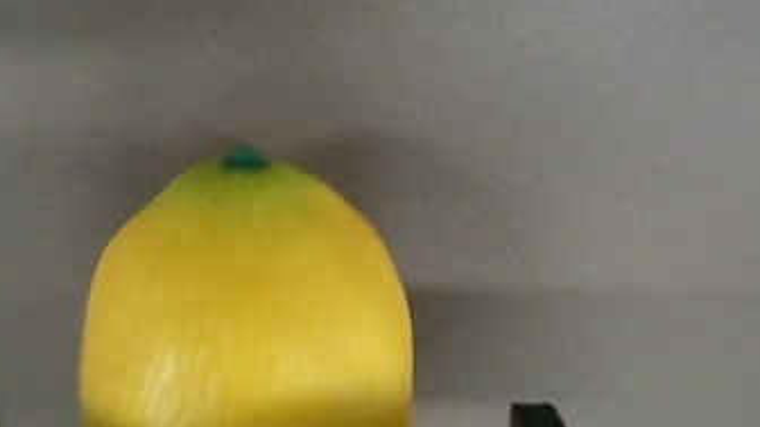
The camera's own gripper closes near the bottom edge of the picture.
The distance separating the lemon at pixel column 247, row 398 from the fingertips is 37 mm.
